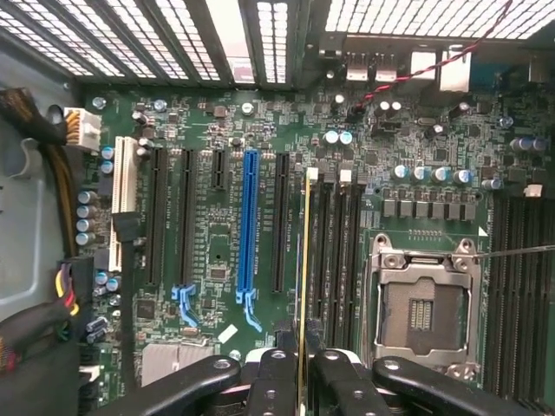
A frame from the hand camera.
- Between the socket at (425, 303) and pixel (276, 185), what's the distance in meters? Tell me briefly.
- Around 0.125m, point to point.
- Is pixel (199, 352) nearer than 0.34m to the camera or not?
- Yep
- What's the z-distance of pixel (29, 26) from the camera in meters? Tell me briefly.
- Approximately 0.157m.
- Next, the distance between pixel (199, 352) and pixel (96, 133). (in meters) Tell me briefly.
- Looks like 0.158m.
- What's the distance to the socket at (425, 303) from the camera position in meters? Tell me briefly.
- Depth: 0.223m.
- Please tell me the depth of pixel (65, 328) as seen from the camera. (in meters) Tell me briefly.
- Roughly 0.206m.
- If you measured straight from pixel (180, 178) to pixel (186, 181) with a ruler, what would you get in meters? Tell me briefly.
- It comes to 0.008m.
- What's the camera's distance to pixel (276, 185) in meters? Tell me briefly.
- 0.218m from the camera.
